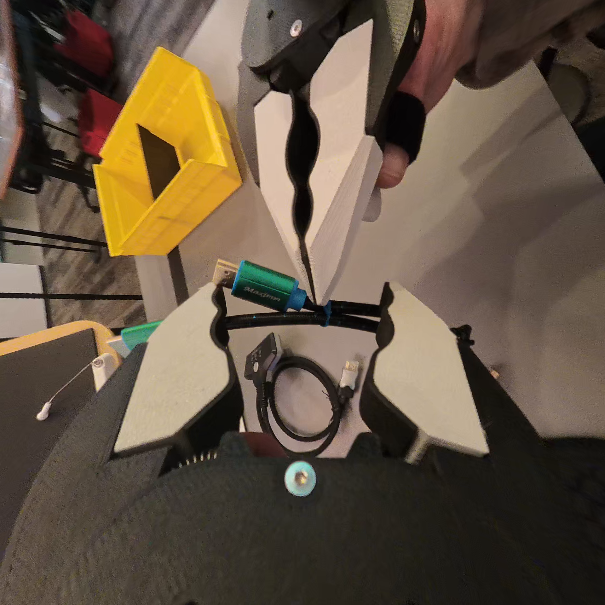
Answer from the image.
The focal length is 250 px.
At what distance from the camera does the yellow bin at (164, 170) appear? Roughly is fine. That's 477mm.
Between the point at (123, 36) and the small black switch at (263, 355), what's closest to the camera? That would be the small black switch at (263, 355).
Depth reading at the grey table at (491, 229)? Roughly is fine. Roughly 247mm.
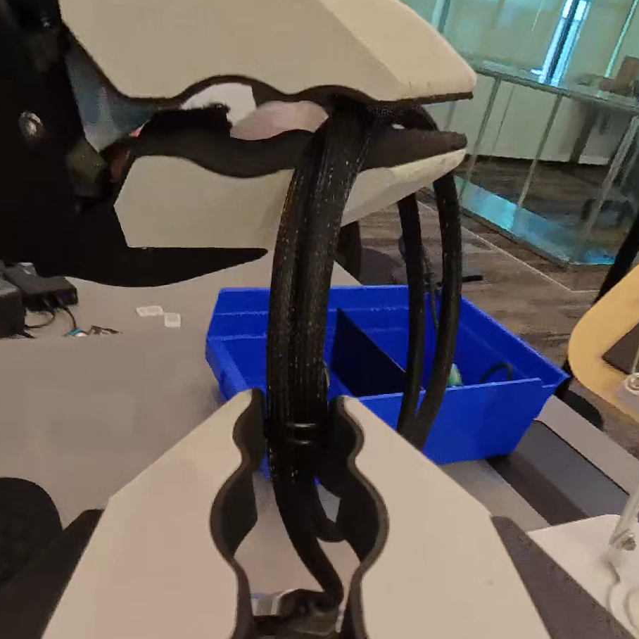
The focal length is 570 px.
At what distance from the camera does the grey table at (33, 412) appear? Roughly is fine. That's 523mm.
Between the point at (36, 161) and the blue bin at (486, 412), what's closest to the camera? That would be the point at (36, 161).
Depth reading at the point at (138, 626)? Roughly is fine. Roughly 65mm.
